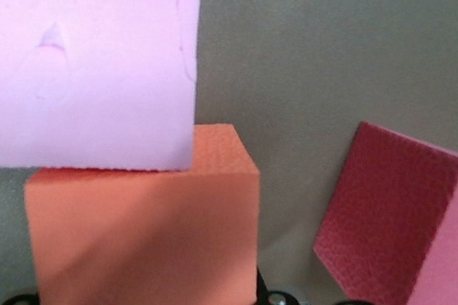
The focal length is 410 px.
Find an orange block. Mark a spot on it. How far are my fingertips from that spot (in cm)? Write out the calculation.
Where the fingertips would meet: pixel (159, 259), depth ≈ 16.4 cm
Orange block: pixel (145, 256), depth ≈ 10.6 cm
Forward = object depth - fingertip depth = 10.6 - 16.4 = -5.8 cm
Right of the fingertips ≈ 0.0 cm
Down from the fingertips ≈ -2.2 cm
Distance = √(forward² + right² + down²) = √((-5.8)² + 0.0² + (-2.2)²) = 6.2 cm
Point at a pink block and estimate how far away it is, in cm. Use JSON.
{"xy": [70, 12], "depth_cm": 9.6}
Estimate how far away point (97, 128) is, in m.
0.100
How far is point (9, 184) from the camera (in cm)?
16.0
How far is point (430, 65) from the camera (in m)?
0.164
